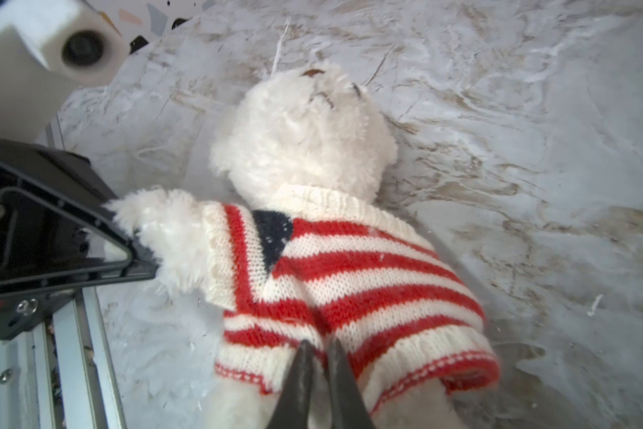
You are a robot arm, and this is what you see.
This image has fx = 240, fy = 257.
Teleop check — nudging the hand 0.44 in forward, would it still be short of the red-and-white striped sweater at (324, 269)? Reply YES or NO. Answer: YES.
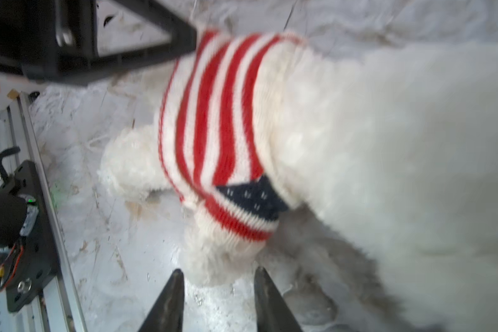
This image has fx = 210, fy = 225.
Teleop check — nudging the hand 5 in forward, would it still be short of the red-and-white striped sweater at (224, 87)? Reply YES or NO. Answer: NO.
